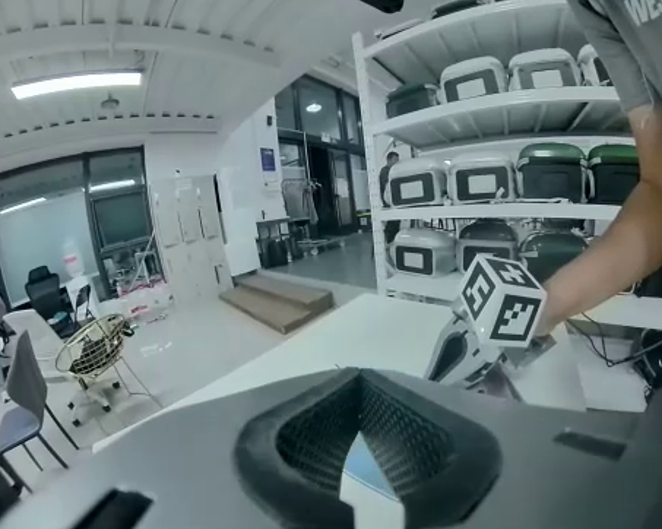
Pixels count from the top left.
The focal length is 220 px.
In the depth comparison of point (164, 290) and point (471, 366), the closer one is point (471, 366).
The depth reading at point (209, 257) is 3.1 metres.
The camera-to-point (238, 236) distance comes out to 3.5 metres.
